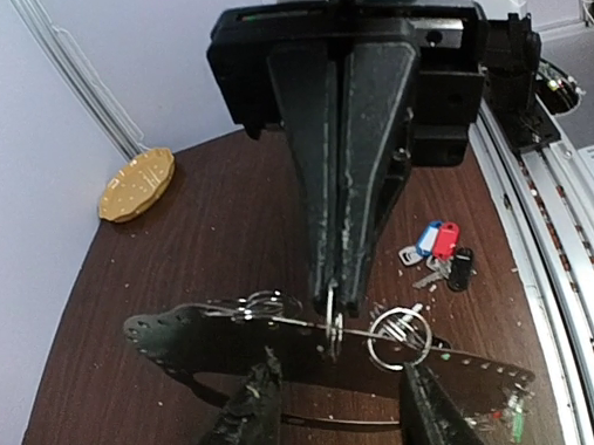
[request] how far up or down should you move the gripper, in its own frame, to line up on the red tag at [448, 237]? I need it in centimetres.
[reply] down by 14.2 centimetres
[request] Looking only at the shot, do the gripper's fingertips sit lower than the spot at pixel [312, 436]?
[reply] no
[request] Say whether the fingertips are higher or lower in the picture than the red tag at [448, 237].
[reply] lower
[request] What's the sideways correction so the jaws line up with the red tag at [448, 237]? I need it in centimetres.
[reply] right by 11.5 centimetres
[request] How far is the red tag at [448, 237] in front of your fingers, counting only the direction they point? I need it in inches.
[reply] ~11.2 inches
